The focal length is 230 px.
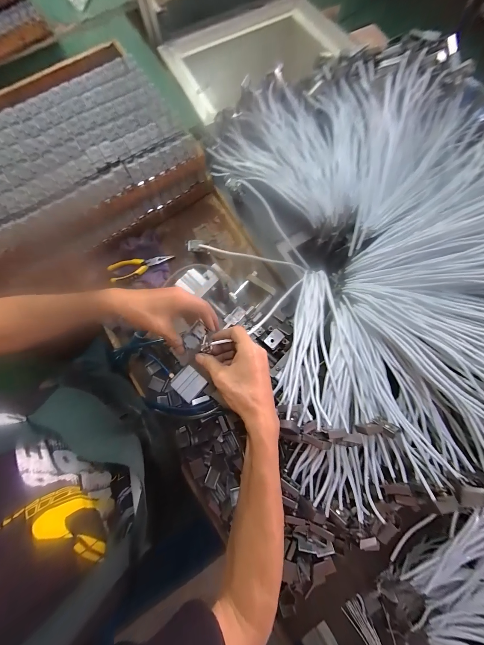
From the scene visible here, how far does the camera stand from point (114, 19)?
2.275 feet

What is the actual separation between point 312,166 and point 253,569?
68.4cm

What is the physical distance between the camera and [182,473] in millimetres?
432

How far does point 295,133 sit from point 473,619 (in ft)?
3.094

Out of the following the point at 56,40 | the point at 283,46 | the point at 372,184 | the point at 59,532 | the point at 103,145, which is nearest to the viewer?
the point at 59,532

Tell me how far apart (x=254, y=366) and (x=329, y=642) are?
67.7 cm

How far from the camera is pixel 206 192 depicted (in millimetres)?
570

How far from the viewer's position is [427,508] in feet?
1.038

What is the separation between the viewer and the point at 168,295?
331mm

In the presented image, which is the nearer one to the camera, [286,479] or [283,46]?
[286,479]

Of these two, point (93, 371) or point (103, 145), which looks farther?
point (93, 371)

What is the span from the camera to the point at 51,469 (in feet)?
0.803

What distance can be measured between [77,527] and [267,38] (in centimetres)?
132.0

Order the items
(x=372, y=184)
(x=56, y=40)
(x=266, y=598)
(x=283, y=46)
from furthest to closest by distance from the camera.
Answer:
(x=283, y=46) → (x=56, y=40) → (x=372, y=184) → (x=266, y=598)

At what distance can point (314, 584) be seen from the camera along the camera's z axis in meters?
0.419

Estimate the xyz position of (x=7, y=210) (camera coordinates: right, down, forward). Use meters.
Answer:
(-0.417, -0.200, 0.413)

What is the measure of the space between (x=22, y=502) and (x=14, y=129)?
0.634m

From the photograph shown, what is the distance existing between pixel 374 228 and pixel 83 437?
622 millimetres

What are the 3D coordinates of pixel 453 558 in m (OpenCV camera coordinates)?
(0.347, 0.388, 0.381)

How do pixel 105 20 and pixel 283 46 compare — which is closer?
pixel 105 20

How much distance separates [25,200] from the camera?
41.5 centimetres

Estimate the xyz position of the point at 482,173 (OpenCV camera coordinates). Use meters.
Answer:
(0.433, -0.269, 0.419)

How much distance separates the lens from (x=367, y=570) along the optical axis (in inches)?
17.25
